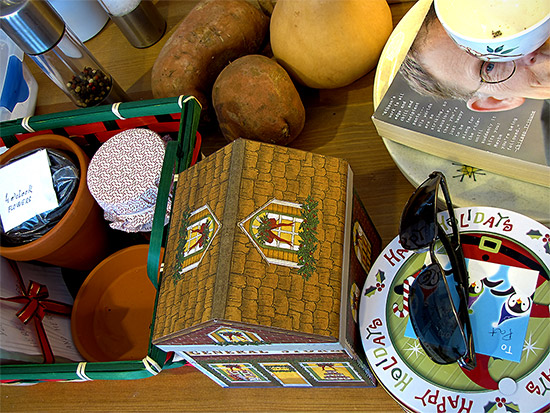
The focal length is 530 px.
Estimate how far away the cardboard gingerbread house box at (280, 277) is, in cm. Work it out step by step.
Edge pixels: (265, 143), (265, 386)
Actual size ≈ 21.6 cm
Size in the image = 386 − 143 = 243 px
Depth = focal length × actual size / size in the image = 530 × 21.6 / 243 = 47.1 cm
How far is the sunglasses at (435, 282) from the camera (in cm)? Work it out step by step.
Edge pixels: (436, 172), (461, 367)
Actual size ≈ 17.0 cm
Size in the image = √((461 − 436)² + (367 − 172)²) = 197 px
Depth = focal length × actual size / size in the image = 530 × 17.0 / 197 = 45.7 cm
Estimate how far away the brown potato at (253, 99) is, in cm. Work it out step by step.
Edge pixels: (211, 101), (302, 101)
Actual size ≈ 11.2 cm
Size in the image = 302 − 211 = 91 px
Depth = focal length × actual size / size in the image = 530 × 11.2 / 91 = 65.2 cm
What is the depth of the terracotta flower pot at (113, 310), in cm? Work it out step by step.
Edge pixels: (120, 250), (120, 361)
Actual size ≈ 14.4 cm
Size in the image = 361 − 250 = 111 px
Depth = focal length × actual size / size in the image = 530 × 14.4 / 111 = 68.8 cm
